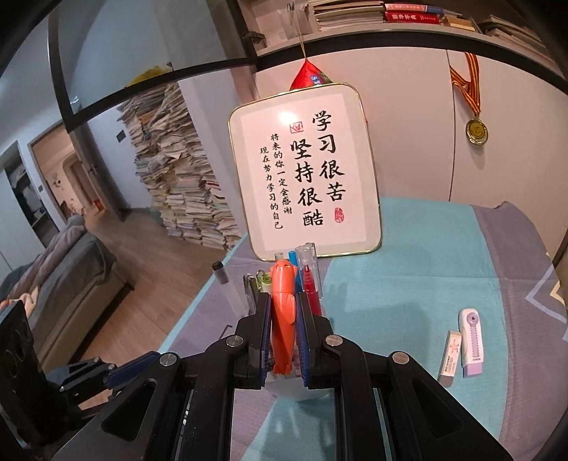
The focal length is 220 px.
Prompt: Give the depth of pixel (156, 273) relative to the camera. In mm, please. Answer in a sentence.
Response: Seen from the camera, pixel (156, 273) lies at a depth of 1298 millimeters.

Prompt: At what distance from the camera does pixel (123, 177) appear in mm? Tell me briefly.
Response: The distance from the camera to pixel (123, 177) is 2125 millimeters.

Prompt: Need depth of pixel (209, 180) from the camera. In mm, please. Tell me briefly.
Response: In camera coordinates, pixel (209, 180) has a depth of 945 millimeters.

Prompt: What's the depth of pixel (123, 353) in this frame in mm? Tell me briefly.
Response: The distance from the camera to pixel (123, 353) is 843 millimeters.

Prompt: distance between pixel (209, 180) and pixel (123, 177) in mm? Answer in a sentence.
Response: The actual distance between pixel (209, 180) and pixel (123, 177) is close to 2092 millimeters.

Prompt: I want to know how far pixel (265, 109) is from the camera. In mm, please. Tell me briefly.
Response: The scene depth at pixel (265, 109) is 267 millimeters.

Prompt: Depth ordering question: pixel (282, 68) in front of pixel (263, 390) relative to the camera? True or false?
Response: false

